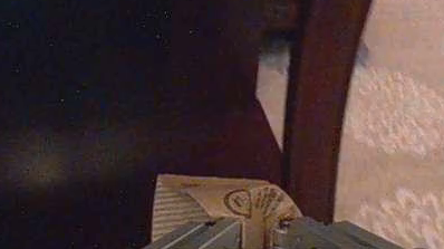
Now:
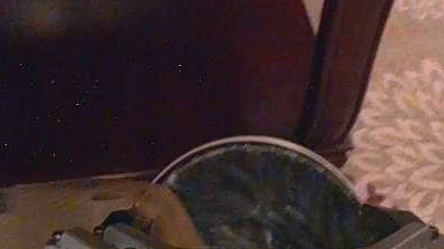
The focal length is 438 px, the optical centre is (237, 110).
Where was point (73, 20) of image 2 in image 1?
[65, 175]
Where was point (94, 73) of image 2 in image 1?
[82, 222]
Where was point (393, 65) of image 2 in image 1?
[369, 197]
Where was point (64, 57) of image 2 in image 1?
[55, 209]
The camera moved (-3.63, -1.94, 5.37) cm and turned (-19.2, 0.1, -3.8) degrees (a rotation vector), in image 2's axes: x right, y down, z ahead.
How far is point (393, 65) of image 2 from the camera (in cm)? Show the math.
Same point in image 1: (369, 197)
Lens distortion: small
Without the rotation = (369, 197) rotated by (19.2, -0.1, 3.8) degrees = (365, 57)
Disparity in x = 365 − 393 = -28 px
Pixels from centre = 365 − 237 = 128 px
Depth = (focal length × move right − pixels from centre × move ahead) / disparity = (438 × (-3.63) − 128 × 5.37) / (-28) = (-1589.94 − 687.36) / (-28) = -2277.3 / (-28) = 81.3 cm
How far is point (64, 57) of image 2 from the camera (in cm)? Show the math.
Same point in image 1: (55, 209)
Lens distortion: small
Without the rotation = (55, 209) rotated by (19.2, -0.1, 3.8) degrees = (55, 48)
Disparity in x = 55 − 64 = -9 px, too small to triangulate
Depth ≈ 66.6 cm
